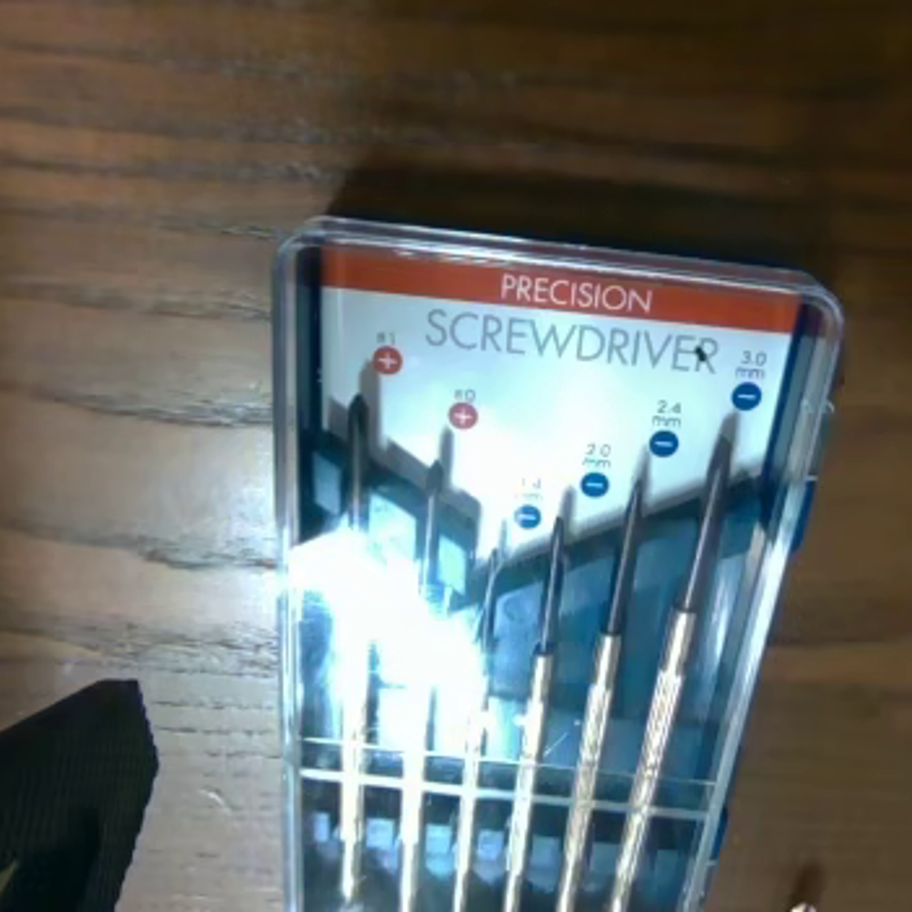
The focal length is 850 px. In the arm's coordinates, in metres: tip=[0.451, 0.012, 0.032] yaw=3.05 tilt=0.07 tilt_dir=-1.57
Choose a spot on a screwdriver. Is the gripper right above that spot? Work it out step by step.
Screwdriver: at (684, 617)
Going straight down, the gripper lands at: (547, 580)
Error right in the image ≈ 0.021 m
Error up in the image ≈ -0.006 m
Image right, in the arm's axes = (cos(yaw), sin(yaw)) = (cos(3.05), sin(3.05)) = (-0.996, 0.091)
Image up, in the arm's axes = (-sin(yaw), cos(yaw)) = (-0.091, -0.996)
Move = error right · image right + error up · image up = 0.021 · (-0.996, 0.091) + (-0.006) · (-0.091, -0.996) = (-0.020, 0.008) m
New position = tip + move = (0.451, 0.012) + (-0.020, 0.008) = (0.431, 0.020) m
Length of the move = √((-0.020)² + 0.008²) = 0.022 m
Lined up (within 0.02 m)? 0.022 ≥ 0.02, so no
